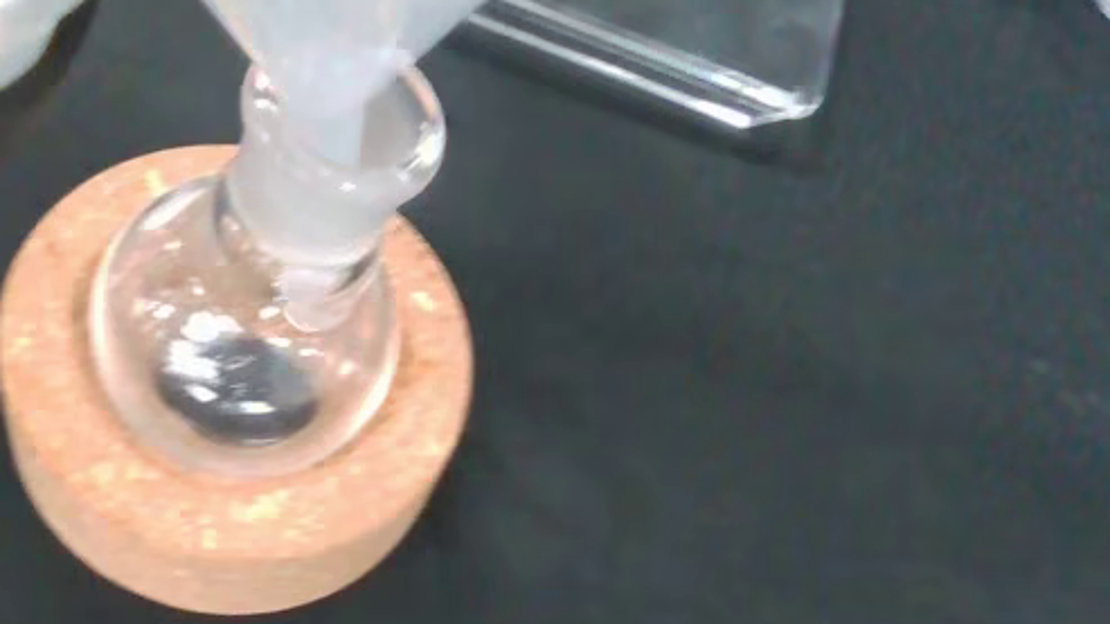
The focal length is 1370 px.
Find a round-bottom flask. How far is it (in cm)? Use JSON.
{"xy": [244, 314], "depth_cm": 20.7}
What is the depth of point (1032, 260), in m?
0.307
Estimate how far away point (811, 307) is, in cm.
29.0
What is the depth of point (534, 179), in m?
0.288
